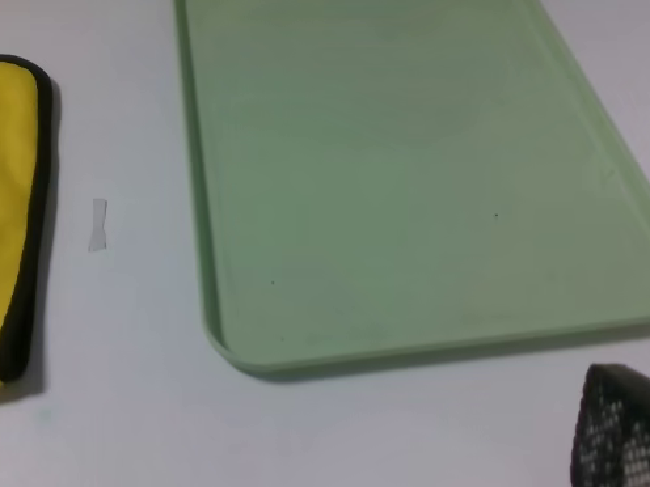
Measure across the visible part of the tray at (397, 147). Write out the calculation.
True size ≈ 27.6 cm
Opposite edges: (195, 175), (612, 123)
Size in the image = √((612 - 195)² + (175 - 123)²) = 420 px
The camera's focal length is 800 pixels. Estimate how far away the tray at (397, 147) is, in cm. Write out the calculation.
Depth = focal length × true size / size in the image = 800 × 27.6 / 420 = 52.6 cm
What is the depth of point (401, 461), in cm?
39.0
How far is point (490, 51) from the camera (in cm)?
58.3
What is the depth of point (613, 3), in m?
0.617
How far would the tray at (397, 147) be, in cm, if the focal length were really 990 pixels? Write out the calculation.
Depth = focal length × true size / size in the image = 990 × 27.6 / 420 = 65.1 cm
